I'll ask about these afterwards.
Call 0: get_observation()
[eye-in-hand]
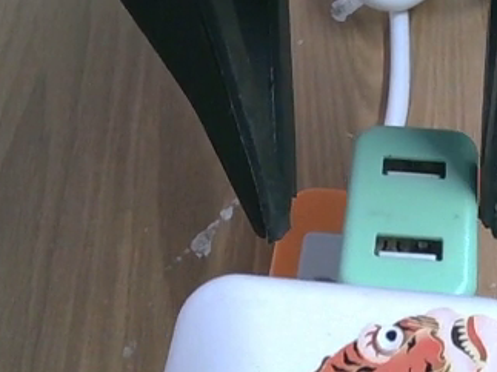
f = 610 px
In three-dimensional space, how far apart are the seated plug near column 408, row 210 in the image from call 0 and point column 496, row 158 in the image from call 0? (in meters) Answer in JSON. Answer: {"result_m": 0.018}
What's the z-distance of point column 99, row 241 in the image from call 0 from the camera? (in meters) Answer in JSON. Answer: {"result_m": 0.214}
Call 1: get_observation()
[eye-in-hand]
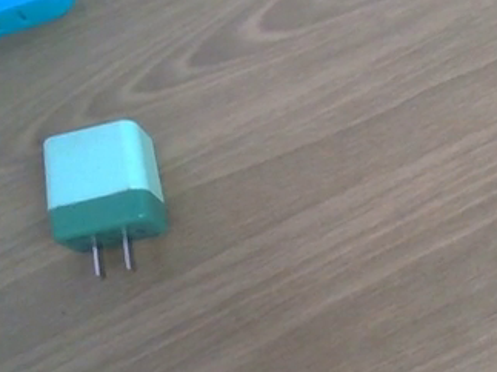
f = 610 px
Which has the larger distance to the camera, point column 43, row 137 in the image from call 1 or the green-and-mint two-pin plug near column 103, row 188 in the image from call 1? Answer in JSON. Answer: {"result": "point column 43, row 137 in the image from call 1"}
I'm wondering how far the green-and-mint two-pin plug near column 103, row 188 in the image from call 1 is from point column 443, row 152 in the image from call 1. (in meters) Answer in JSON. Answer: {"result_m": 0.140}
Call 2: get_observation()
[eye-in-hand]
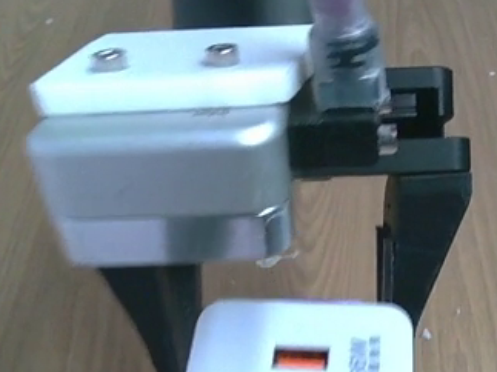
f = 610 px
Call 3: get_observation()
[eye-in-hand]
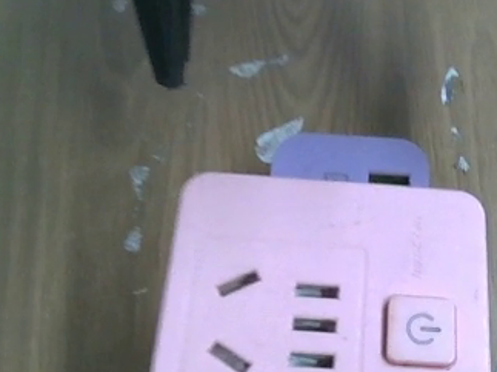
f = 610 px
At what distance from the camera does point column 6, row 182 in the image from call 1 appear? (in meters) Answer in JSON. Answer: {"result_m": 0.291}
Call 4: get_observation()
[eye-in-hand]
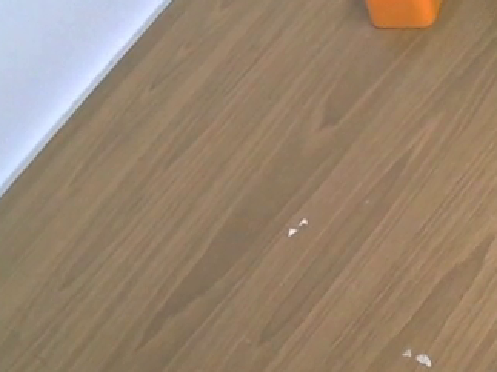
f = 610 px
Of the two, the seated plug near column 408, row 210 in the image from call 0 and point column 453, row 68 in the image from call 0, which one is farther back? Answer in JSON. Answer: {"result": "point column 453, row 68 in the image from call 0"}
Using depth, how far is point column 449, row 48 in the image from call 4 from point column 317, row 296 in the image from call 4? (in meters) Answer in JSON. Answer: {"result_m": 0.197}
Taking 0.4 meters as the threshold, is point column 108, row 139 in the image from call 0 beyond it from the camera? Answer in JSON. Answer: {"result": false}
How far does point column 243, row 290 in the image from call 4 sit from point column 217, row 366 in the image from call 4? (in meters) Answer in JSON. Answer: {"result_m": 0.051}
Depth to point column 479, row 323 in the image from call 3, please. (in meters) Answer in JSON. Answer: {"result_m": 0.101}
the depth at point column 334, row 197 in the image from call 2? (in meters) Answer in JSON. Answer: {"result_m": 0.340}
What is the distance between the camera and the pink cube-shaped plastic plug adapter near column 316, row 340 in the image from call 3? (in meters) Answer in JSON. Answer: {"result_m": 0.103}
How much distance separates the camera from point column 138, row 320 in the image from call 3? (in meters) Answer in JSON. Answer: {"result_m": 0.202}
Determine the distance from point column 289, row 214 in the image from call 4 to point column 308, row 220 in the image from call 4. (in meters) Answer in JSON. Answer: {"result_m": 0.015}
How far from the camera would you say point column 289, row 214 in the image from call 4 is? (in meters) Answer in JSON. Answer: {"result_m": 0.403}
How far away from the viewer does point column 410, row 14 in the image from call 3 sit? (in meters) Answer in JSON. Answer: {"result_m": 0.248}
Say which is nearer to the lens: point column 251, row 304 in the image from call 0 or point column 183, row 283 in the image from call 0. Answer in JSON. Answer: {"result": "point column 251, row 304 in the image from call 0"}
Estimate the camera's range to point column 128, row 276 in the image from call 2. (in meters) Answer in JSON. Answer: {"result_m": 0.168}
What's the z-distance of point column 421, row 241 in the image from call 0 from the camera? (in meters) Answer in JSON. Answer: {"result_m": 0.109}
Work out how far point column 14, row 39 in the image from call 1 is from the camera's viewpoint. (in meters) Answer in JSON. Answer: {"result_m": 0.313}
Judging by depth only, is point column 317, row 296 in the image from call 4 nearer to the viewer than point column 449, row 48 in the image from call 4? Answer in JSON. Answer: {"result": true}
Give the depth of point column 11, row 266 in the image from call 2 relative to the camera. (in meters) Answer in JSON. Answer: {"result_m": 0.343}
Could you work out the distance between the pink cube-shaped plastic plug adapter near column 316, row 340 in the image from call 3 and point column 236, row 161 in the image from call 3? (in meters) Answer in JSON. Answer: {"result_m": 0.129}
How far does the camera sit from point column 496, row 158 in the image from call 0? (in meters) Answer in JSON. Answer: {"result_m": 0.104}
